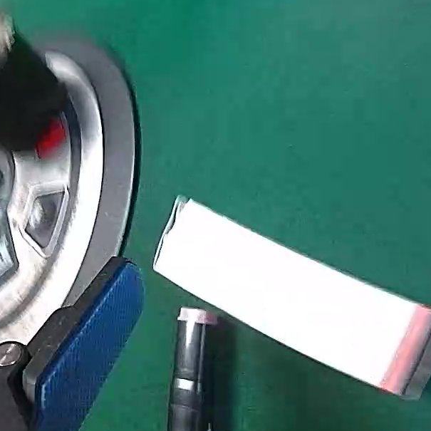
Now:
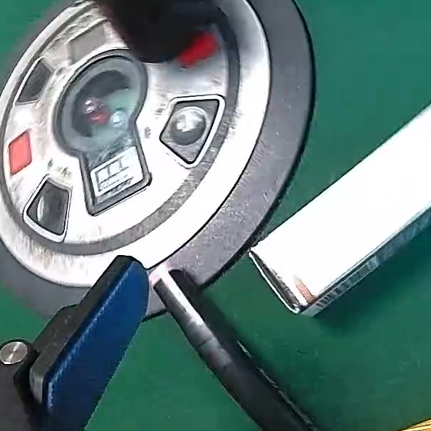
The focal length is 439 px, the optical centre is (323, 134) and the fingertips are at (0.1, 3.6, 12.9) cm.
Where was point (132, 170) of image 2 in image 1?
[7, 259]
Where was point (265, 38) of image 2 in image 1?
[100, 121]
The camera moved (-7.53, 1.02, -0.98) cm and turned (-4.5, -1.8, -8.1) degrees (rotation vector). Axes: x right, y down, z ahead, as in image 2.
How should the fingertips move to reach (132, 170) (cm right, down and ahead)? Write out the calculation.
In image 1: (7, 259)
Lens distortion: too large to triangulate
Estimated depth ≈ 20.0 cm
Right of the camera ≈ -9.4 cm
Down from the camera ≈ 1.8 cm
From the fingertips = (right, down, depth) − fingertips = (-9.4, 1.8, 20.0) − (0.1, 3.6, 12.9) = (-9.5, -1.8, 7.1) cm
Would closing now pinch that exact spot? no
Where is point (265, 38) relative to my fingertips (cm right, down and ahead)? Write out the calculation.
In image 1: (100, 121)
Lens distortion: too large to triangulate
Estimated depth ≈ 21.9 cm
Right of the camera ≈ -3.0 cm
Down from the camera ≈ -4.9 cm
From the fingertips = (right, down, depth) − fingertips = (-3.0, -4.9, 21.9) − (0.1, 3.6, 12.9) = (-3.1, -8.5, 9.0) cm
Would closing now pinch that exact spot? no
